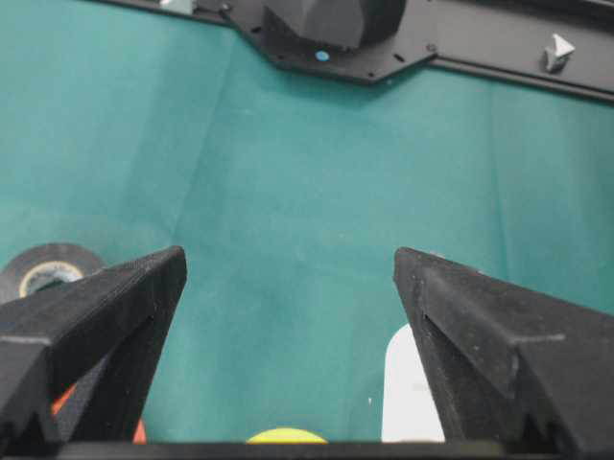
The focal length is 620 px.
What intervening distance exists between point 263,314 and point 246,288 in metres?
0.021

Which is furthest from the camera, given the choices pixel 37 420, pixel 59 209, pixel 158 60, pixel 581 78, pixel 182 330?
pixel 581 78

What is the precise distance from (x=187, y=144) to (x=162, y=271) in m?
0.348

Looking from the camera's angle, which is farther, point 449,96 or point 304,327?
point 449,96

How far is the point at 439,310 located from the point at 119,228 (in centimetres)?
32.9

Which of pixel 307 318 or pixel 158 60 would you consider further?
pixel 158 60

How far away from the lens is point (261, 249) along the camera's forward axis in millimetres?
424

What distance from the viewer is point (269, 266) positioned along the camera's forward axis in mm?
417

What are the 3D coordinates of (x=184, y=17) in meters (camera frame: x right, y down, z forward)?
(-0.106, -0.196, 0.552)

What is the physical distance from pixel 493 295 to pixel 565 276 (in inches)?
15.08

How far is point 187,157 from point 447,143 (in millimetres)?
214

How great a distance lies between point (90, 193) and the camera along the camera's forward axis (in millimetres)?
427

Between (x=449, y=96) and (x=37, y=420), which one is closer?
(x=37, y=420)

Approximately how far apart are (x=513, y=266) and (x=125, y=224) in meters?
0.276

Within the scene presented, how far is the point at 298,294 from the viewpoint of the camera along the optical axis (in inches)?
16.07

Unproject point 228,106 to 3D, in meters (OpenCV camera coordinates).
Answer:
(-0.060, -0.106, 0.498)

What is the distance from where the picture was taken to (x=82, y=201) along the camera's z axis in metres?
0.421

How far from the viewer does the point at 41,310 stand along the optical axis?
0.335ft

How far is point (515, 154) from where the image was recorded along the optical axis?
52.3 centimetres

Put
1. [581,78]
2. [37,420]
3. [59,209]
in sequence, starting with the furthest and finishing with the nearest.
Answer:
[581,78]
[59,209]
[37,420]

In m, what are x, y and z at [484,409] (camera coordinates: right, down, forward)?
(0.034, 0.032, 0.118)

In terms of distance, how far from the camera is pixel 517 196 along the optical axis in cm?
49.5

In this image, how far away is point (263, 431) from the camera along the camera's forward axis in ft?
1.155
